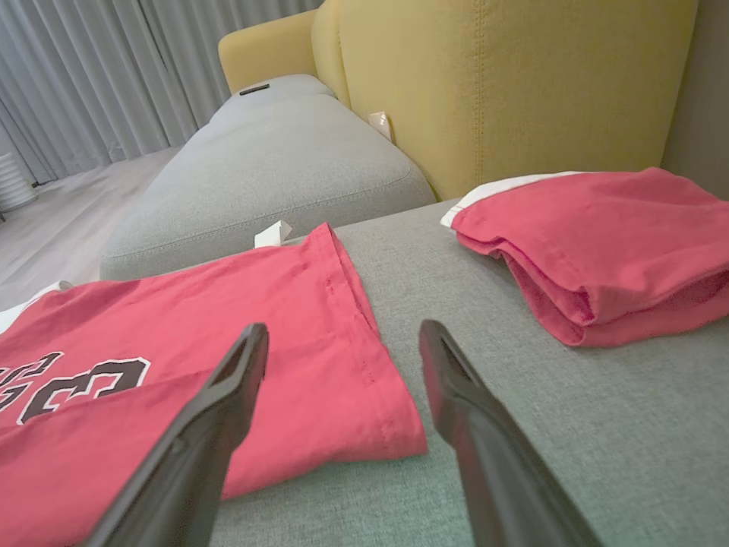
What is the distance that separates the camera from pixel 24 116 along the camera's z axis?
3052mm

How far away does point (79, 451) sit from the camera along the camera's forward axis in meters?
0.170

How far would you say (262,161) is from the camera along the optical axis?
2.253ft

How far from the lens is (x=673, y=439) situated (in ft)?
0.483

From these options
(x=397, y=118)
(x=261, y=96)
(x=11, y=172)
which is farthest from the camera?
(x=11, y=172)

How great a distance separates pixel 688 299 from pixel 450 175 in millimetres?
428

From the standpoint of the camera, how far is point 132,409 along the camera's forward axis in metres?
0.184

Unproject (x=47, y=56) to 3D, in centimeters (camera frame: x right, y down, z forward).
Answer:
(-257.5, -177.6, 289.8)

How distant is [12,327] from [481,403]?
14.83 inches

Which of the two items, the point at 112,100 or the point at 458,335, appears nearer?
the point at 458,335

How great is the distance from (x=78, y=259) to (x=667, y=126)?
74.73 inches

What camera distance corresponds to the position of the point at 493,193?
0.928ft

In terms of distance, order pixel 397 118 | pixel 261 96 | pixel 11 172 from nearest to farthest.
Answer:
pixel 397 118 → pixel 261 96 → pixel 11 172

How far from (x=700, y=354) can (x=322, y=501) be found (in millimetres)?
186

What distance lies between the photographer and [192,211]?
1.898 ft

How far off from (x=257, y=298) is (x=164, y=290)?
0.097m

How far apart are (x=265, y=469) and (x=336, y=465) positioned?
30 mm

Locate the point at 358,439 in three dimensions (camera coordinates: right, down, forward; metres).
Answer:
(-0.003, 0.070, 0.153)

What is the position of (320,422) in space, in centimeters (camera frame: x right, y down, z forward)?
(-2.0, 6.7, 16.3)

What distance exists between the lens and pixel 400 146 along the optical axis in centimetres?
80.5

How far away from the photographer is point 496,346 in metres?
0.199

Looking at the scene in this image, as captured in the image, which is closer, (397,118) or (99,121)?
(397,118)
